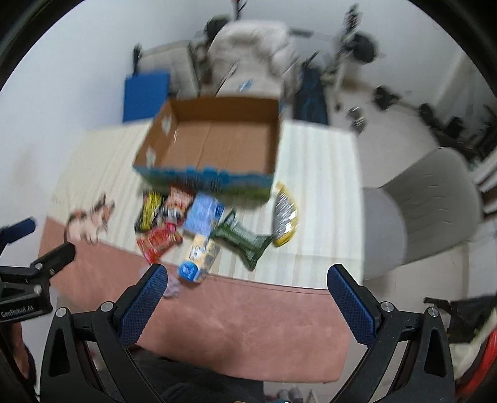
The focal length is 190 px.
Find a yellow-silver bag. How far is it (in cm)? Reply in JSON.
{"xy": [284, 215], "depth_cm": 40.8}
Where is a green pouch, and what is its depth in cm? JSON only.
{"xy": [245, 237], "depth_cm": 38.1}
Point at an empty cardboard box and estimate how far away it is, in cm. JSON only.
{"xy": [217, 139], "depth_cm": 51.8}
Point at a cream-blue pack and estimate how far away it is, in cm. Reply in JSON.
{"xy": [199, 256], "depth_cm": 35.8}
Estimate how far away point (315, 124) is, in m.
1.289
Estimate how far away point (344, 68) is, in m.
1.267
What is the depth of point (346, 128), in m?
1.403
